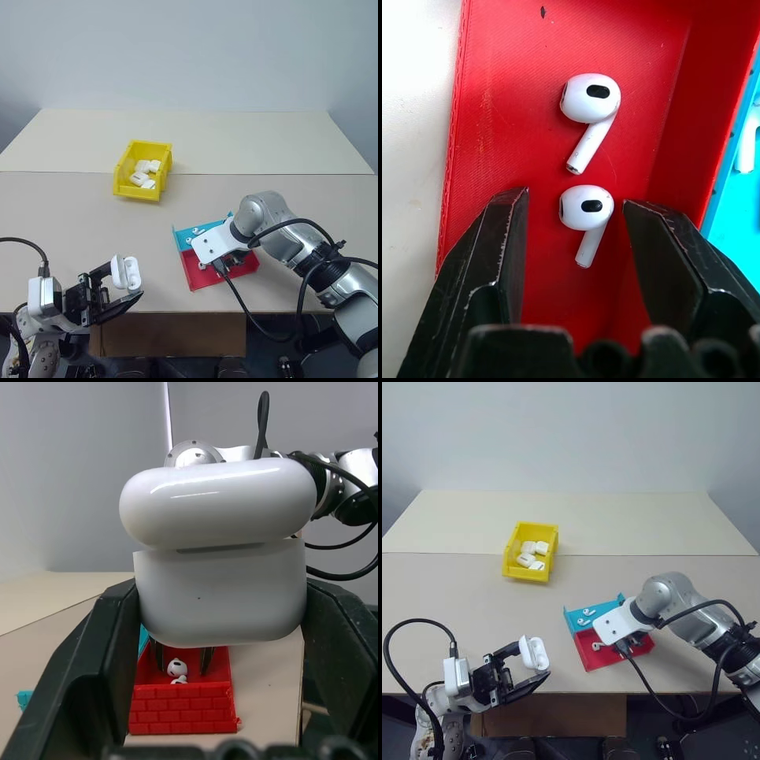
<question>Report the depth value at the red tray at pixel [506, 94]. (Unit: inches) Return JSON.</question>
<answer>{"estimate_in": 3.7}</answer>
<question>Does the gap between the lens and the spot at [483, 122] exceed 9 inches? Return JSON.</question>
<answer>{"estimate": false}</answer>
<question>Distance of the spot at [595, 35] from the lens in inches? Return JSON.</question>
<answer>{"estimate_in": 3.7}</answer>
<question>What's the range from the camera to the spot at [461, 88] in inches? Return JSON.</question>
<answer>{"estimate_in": 3.6}</answer>
